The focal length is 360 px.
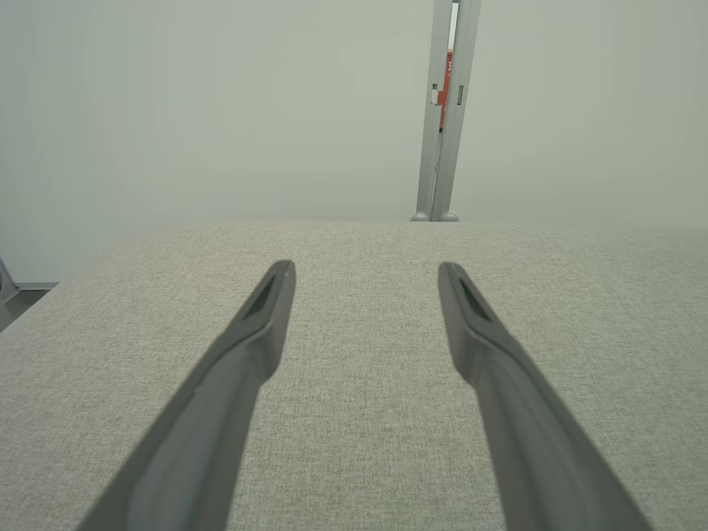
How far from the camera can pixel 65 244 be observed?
80.5 cm

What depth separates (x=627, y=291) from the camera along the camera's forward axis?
31.9 centimetres

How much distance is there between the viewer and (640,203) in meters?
0.783

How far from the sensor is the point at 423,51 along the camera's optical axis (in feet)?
2.056

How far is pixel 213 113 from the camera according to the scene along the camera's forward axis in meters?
0.672

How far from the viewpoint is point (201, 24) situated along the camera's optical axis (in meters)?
0.593

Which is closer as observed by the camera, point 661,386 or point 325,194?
point 661,386

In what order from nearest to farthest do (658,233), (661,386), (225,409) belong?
(225,409) < (661,386) < (658,233)

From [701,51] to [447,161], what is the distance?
1.658 feet

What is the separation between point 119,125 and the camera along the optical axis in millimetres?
675

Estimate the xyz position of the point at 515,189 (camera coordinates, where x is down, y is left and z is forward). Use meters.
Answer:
(-0.164, -0.346, 0.764)

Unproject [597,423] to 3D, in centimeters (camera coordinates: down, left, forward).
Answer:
(9.5, -14.7, 21.4)

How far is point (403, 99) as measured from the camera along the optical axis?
669mm

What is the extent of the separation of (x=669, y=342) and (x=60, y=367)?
45.2 centimetres

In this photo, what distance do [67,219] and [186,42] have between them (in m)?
0.472

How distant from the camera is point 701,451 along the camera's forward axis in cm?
19.7

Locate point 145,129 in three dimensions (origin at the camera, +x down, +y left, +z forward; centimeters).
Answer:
(-26.3, 40.2, 68.2)

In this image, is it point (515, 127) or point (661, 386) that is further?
point (515, 127)

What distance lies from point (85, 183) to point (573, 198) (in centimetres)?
103.8

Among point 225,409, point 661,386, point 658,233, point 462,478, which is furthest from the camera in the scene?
point 658,233

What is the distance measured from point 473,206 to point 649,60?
412 millimetres

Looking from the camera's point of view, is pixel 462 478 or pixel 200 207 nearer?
pixel 462 478

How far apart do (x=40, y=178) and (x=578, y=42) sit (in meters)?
1.078
